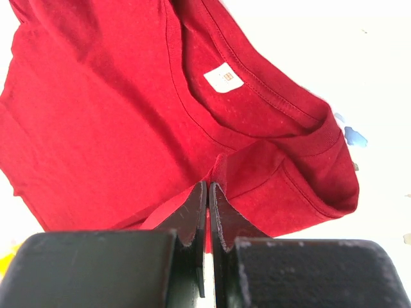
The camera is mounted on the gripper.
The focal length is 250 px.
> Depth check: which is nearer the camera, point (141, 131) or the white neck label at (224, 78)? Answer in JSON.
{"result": "white neck label at (224, 78)"}
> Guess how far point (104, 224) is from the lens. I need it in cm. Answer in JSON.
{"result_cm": 43.2}
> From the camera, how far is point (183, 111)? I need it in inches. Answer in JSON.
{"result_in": 10.4}
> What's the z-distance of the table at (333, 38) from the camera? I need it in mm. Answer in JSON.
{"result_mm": 182}
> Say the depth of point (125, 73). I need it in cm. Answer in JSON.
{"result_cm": 28.2}
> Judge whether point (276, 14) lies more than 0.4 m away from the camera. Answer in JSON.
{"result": false}
